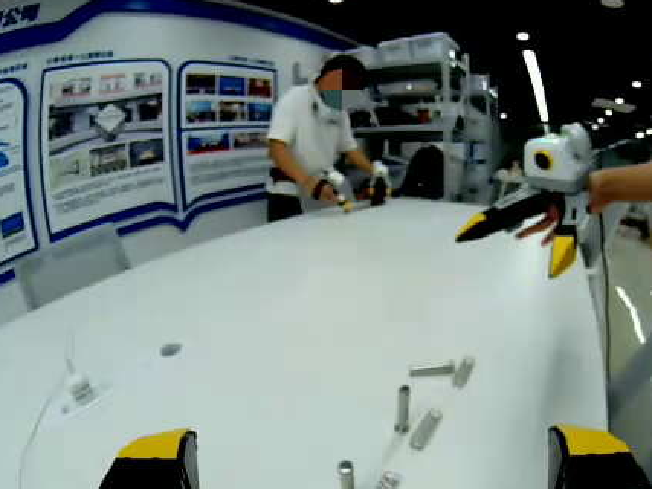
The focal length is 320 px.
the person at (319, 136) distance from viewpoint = 156.1 centimeters
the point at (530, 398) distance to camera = 29.4 centimeters
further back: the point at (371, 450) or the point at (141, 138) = The point at (141, 138)
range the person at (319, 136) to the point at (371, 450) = 149.2 centimeters
